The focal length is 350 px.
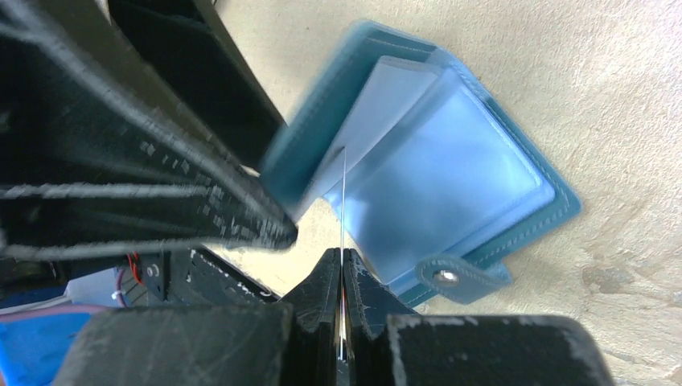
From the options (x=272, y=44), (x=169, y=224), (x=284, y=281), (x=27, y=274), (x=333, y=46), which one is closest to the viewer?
(x=169, y=224)

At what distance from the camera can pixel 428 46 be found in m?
0.14

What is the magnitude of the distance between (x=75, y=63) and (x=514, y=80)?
0.471 feet

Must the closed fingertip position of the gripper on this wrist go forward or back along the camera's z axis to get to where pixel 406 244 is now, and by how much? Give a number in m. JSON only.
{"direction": "forward", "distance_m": 0.028}

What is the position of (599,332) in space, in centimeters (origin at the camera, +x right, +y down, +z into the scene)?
(10.2, 5.4, 13.9)

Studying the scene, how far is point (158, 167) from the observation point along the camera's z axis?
0.312ft

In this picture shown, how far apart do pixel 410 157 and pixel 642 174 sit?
0.285ft

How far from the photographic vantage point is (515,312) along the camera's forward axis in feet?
0.52

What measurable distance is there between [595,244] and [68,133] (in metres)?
0.18

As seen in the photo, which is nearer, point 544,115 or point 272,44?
point 544,115

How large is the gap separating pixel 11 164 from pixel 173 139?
3.8 cm

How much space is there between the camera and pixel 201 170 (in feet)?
0.32

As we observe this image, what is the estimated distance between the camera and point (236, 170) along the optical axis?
0.10 metres

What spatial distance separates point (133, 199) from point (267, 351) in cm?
9.1

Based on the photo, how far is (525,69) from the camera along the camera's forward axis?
138 millimetres

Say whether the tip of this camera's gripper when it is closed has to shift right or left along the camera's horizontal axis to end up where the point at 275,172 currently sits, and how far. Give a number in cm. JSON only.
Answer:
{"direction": "left", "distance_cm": 2.2}

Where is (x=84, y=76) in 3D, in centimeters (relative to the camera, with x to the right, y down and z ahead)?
(-5.8, -2.7, 7.6)

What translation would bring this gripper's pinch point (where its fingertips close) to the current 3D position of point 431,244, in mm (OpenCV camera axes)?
(43, -3, 21)

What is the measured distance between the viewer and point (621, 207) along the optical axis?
12.8 cm

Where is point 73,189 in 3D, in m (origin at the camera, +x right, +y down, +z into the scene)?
(-0.074, -0.002, 0.093)

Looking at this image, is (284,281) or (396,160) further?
(284,281)

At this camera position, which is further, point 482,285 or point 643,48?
point 482,285

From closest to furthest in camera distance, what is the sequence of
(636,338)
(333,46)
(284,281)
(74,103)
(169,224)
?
(74,103), (169,224), (636,338), (333,46), (284,281)

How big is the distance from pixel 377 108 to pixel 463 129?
41 mm

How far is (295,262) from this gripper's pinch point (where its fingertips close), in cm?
10.4

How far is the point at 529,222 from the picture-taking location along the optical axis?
144 millimetres

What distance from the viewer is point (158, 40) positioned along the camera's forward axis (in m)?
0.12
